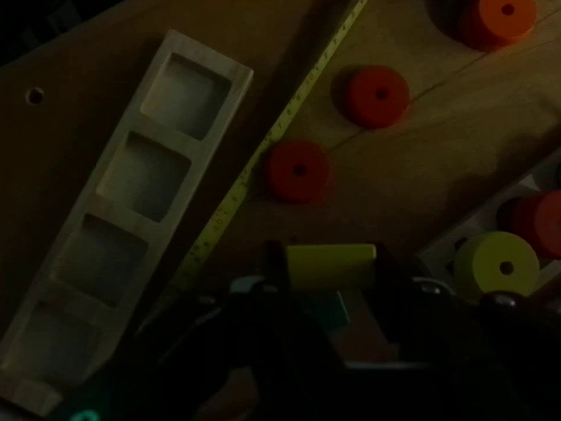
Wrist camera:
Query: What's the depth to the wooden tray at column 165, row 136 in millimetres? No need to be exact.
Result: 233mm.
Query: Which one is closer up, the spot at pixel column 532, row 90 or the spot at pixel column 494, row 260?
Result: It's the spot at pixel column 494, row 260.
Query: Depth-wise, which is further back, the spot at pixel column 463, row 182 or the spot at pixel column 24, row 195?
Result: The spot at pixel column 463, row 182 is further.
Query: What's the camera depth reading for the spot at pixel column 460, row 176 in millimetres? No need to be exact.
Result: That's 267mm.
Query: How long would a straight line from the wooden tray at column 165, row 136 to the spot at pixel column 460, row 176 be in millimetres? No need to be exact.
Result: 176mm
